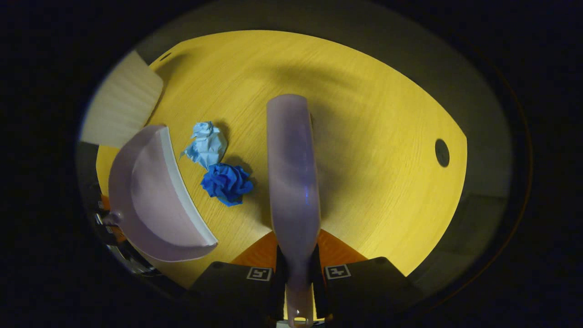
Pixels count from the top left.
The spot at pixel (323, 258) sits 78 mm from the camera.
The 3D distance between the spot at pixel (368, 68) and the spot at pixel (323, 258) comes to 277 mm.
The camera sees the spot at pixel (394, 93) at a depth of 151 mm.
Of the spot at pixel (364, 247) and the spot at pixel (340, 274), the one sitting further away is the spot at pixel (364, 247).
Straight-line distance, the spot at pixel (327, 263) to the spot at pixel (349, 256): 18 mm.
In camera coordinates, the spot at pixel (327, 263) has a depth of 73 mm.
In camera coordinates, the spot at pixel (368, 68) has a depth of 153 mm.
